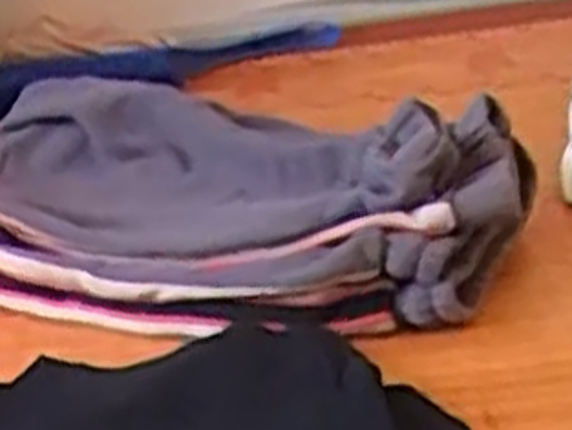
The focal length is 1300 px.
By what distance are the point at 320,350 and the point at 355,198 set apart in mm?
104

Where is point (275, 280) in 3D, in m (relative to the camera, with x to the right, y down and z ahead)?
(-0.006, 0.038, 0.753)

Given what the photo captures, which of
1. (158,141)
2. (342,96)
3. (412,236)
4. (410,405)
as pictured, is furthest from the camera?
(342,96)

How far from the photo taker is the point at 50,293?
2.669 feet

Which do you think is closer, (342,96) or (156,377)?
(156,377)

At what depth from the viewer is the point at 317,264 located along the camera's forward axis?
75.2cm

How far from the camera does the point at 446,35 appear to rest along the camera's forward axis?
1.105 meters

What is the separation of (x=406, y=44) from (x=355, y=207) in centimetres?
40.3

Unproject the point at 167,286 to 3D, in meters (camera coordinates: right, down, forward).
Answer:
(-0.071, 0.043, 0.778)

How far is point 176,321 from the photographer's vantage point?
75.7cm

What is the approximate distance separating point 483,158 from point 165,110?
290 mm

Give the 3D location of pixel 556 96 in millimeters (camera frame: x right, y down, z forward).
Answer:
(201, -89, 984)

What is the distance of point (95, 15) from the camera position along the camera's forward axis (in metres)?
1.319

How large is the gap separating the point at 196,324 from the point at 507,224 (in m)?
0.184

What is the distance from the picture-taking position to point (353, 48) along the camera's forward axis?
1.151 meters

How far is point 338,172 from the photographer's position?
0.851 metres

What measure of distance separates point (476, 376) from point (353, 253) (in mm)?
99

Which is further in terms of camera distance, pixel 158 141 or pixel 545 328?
pixel 158 141

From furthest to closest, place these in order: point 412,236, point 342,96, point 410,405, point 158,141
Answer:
point 342,96 → point 158,141 → point 412,236 → point 410,405

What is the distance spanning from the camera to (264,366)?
70.8 centimetres

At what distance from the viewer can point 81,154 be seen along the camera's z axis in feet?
3.248

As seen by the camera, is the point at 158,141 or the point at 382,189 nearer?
the point at 382,189

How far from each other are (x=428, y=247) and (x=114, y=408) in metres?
0.196
